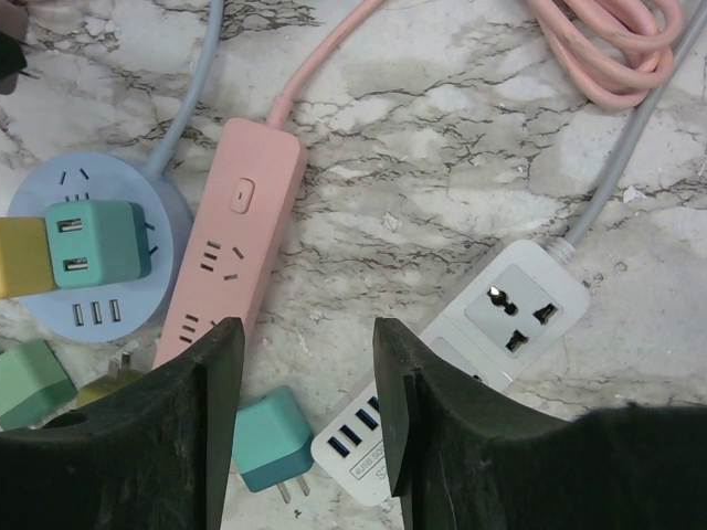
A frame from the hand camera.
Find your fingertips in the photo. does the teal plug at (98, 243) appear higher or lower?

The teal plug at (98, 243) is higher in the photo.

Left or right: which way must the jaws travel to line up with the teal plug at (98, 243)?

Looks like left.

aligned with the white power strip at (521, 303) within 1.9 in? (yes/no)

no

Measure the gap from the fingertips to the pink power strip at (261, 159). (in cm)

I'd put it at 12.6 cm.

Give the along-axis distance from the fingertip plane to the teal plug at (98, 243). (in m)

The teal plug at (98, 243) is 0.067 m ahead.

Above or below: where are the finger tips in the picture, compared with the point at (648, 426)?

In the picture, the finger tips are above the point at (648, 426).

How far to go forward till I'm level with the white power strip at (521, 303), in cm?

5.1 cm along the approach axis.

